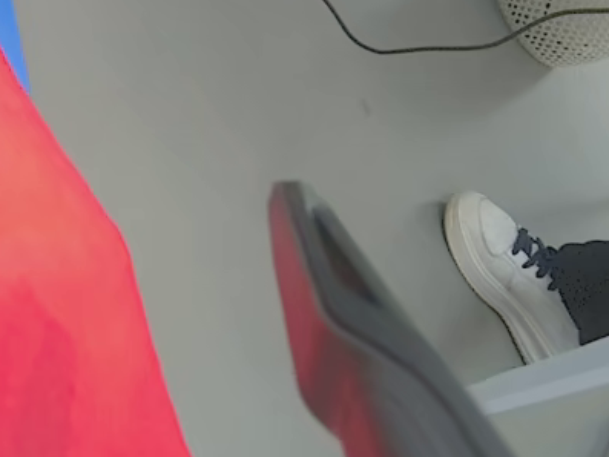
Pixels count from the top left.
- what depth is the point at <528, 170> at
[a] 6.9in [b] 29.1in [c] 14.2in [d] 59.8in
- d
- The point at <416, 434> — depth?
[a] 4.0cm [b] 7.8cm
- b
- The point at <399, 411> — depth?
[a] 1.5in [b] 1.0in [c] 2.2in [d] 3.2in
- d
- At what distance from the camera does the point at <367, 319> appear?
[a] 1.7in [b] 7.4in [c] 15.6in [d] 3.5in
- d
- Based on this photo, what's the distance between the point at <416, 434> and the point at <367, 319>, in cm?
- 1.4cm
